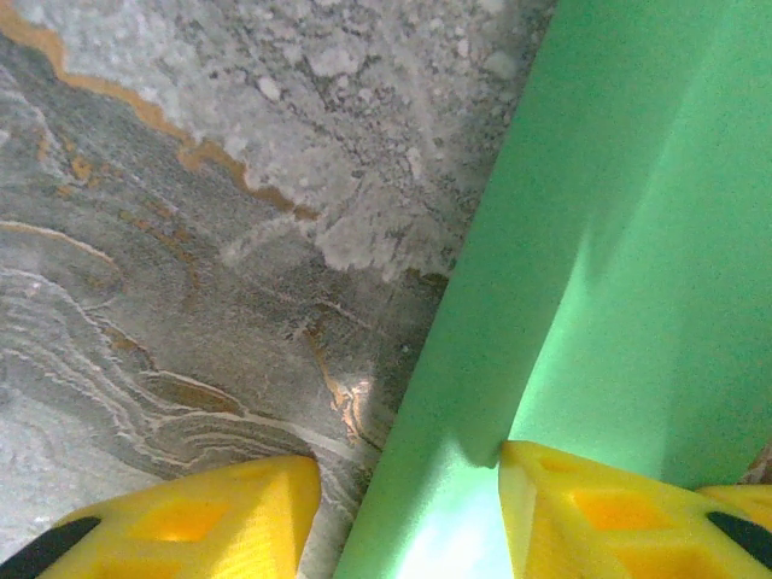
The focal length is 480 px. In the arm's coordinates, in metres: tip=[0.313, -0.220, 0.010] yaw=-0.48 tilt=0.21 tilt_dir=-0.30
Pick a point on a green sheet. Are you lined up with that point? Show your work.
Green sheet: pixel (607, 308)
Where the gripper would land: (398, 468)
Gap right in the picture ≈ 0.038 m
Gap up in the picture ≈ 0.031 m
Picture right, in the arm's axes = (cos(yaw), sin(yaw)) = (cos(-0.48), sin(-0.48)) = (0.887, -0.462)
Picture up, in the arm's axes = (-sin(yaw), cos(yaw)) = (0.462, 0.887)
Move = gap right * picture right + gap up * picture up = 0.038 * (0.887, -0.462) + 0.031 * (0.462, 0.887) = (0.048, 0.010) m
New position = tip + move = (0.313, -0.220) + (0.048, 0.010) = (0.361, -0.210) m
Distance to move = sqrt(0.048^2 + 0.010^2) = 0.049 m
Lined up (within 0.02 m)? 0.049 >= 0.02, so no
